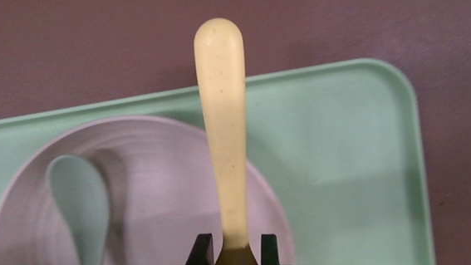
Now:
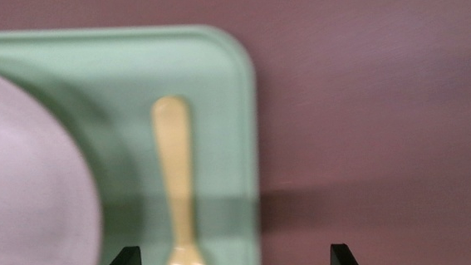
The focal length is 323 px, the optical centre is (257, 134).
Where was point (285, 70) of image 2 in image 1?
[440, 87]
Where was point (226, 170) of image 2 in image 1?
[395, 189]
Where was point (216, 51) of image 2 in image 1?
[377, 78]
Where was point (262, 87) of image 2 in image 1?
[420, 106]
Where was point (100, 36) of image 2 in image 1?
[271, 78]
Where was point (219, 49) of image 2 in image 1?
[380, 76]
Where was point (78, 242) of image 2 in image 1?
out of view
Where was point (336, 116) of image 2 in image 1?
out of view
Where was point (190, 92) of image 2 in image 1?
[356, 119]
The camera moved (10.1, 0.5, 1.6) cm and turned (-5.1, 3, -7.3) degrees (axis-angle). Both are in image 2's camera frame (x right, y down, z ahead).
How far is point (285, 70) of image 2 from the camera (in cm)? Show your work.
Same point in image 1: (440, 87)
Lens distortion: small
Without the rotation = (440, 87) rotated by (5.1, -3, 7.3) degrees = (427, 81)
Shift in x = 427 - 285 = 142 px
Pixels from centre = 427 - 257 = 170 px
Depth = (focal length * move right - pixels from centre * move ahead) / shift = (323 * 10.1 - 170 * 1.6) / 142 = (3262.3 - 272) / 142 = 2990.3 / 142 = 21.1 cm
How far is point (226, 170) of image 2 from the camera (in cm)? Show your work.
Same point in image 1: (395, 189)
Lens distortion: small
Without the rotation = (395, 189) rotated by (5.1, -3, 7.3) degrees = (368, 174)
Shift in x = 368 - 226 = 142 px
Pixels from centre = 368 - 257 = 111 px
Depth = (focal length * move right - pixels from centre * move ahead) / shift = (323 * 10.1 - 111 * 1.6) / 142 = (3262.3 - 177.6) / 142 = 3084.7 / 142 = 21.7 cm
